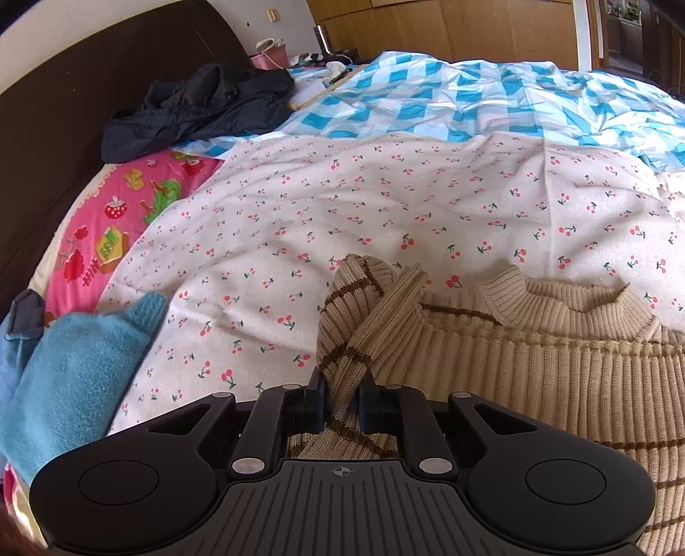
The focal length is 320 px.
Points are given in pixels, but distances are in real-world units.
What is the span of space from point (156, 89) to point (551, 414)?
1.024 metres

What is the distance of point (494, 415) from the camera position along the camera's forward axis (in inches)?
2.95

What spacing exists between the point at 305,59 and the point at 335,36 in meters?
0.638

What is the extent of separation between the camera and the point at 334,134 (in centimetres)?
51.9

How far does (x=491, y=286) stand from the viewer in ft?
0.733

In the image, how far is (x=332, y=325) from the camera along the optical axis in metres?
0.142

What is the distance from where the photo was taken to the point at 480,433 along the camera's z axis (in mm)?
66

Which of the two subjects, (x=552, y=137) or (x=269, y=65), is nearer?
(x=552, y=137)

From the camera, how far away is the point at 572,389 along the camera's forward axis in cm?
16.2

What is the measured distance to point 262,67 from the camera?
1081 mm

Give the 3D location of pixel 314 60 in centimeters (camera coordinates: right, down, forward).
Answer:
(-13.6, -110.9, 121.2)

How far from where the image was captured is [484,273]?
9.98 inches

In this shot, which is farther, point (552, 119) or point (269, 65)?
point (269, 65)

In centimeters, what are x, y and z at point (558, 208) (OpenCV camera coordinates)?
(21.6, -8.6, 25.9)

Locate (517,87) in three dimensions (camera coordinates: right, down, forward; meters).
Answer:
(0.333, -0.397, 0.446)

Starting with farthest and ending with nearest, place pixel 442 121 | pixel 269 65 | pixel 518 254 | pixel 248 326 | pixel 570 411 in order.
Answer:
pixel 269 65 > pixel 442 121 > pixel 248 326 > pixel 518 254 > pixel 570 411

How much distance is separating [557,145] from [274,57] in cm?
132.3

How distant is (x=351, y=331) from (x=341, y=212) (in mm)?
247

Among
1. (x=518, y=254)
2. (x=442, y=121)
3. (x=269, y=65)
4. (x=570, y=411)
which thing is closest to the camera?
(x=570, y=411)

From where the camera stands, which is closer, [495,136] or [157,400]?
[157,400]

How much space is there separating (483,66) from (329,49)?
36.55 inches

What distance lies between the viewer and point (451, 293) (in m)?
0.235

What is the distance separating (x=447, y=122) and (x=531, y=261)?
0.331 m
